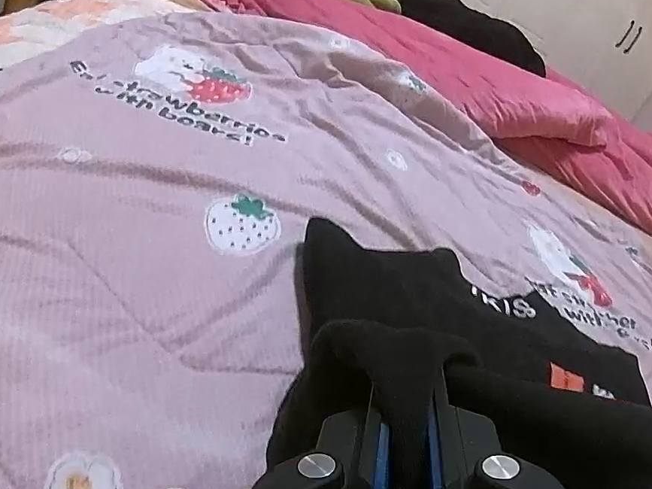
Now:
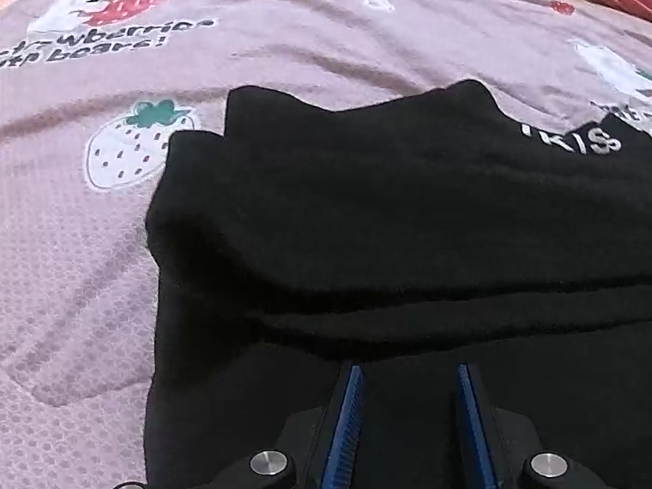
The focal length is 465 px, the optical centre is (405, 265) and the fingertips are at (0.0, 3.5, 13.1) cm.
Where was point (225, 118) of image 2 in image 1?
[306, 236]
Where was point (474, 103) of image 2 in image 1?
[446, 265]
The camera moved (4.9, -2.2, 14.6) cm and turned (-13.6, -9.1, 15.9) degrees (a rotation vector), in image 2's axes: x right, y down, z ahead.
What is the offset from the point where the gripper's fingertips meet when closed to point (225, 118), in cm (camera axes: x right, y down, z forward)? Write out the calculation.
Match in image 1: (306, 236)
Lens distortion: too large to triangulate
Estimated depth ~ 19.5 cm
Right of the camera ~ -8.3 cm
Down from the camera ~ -6.8 cm
Offset = (right, down, depth) - fingertips = (-8.3, -6.8, 19.5) - (0.0, 3.5, 13.1) = (-8.3, -10.3, 6.4) cm
Would closing now pinch that exact spot? no
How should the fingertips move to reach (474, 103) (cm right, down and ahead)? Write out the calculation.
Match in image 1: (446, 265)
Lens distortion: too large to triangulate
Estimated depth ~ 27.0 cm
Right of the camera ~ 4.2 cm
Down from the camera ~ -9.9 cm
Offset = (right, down, depth) - fingertips = (4.2, -9.9, 27.0) - (0.0, 3.5, 13.1) = (4.2, -13.4, 13.9) cm
Would closing now pinch that exact spot? no
